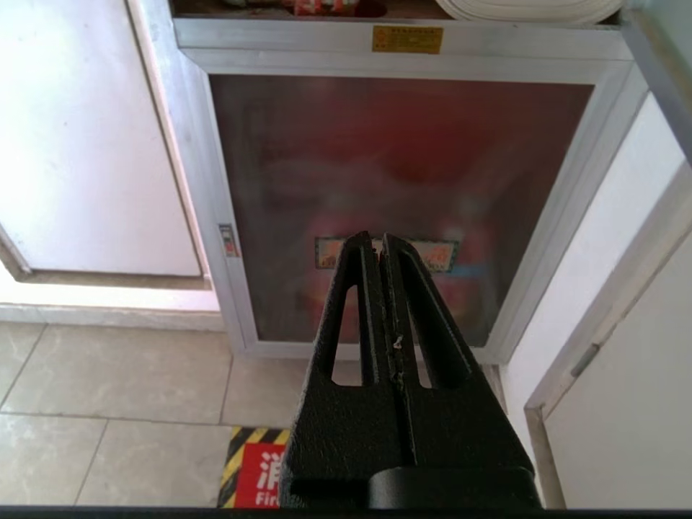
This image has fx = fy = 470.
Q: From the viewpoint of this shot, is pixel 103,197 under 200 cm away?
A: yes
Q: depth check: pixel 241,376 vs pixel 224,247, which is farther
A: pixel 241,376
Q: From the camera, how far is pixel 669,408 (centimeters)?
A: 66 cm
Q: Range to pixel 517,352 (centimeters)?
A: 114 cm
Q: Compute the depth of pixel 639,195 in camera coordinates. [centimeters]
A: 70 cm
